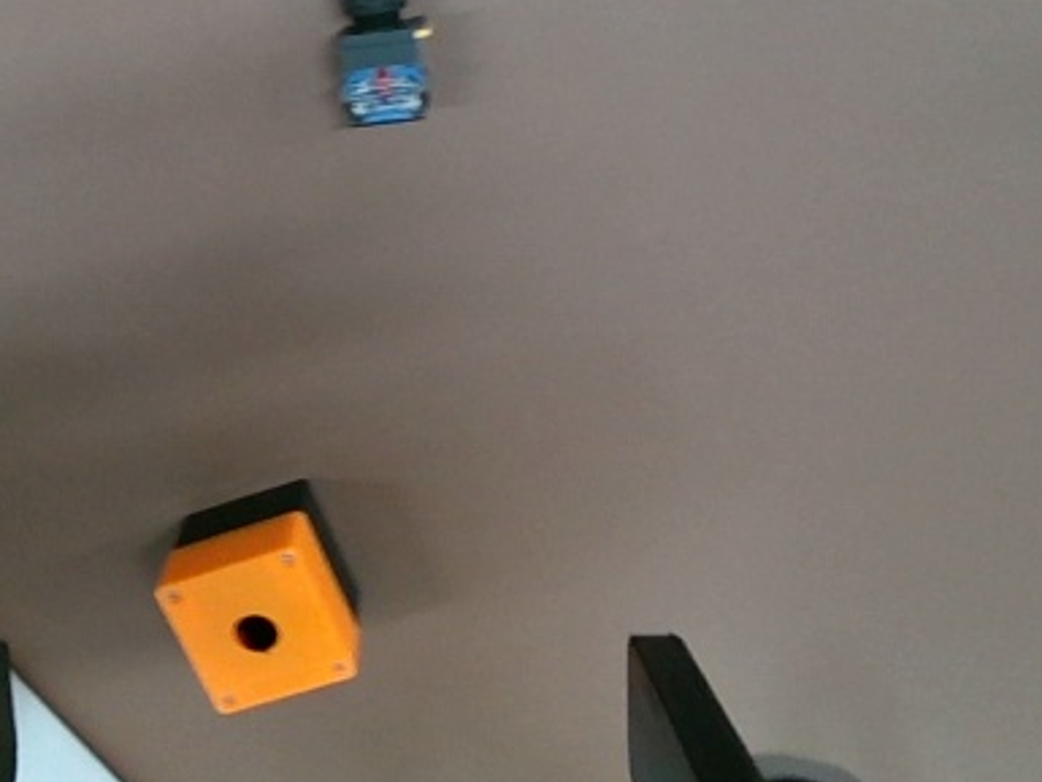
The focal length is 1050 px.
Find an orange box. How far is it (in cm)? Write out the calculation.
Location: (255, 602)
Edges: (234, 529), (287, 697)
Apparent size = sqrt((287 - 234)^2 + (697 - 529)^2) = 176 px
Real size: about 8.5 cm
Depth = focal length * real size / apparent size = 1050 * 8.5 / 176 = 50.7 cm
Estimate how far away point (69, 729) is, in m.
0.593
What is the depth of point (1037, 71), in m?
0.461
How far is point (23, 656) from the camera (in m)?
0.579
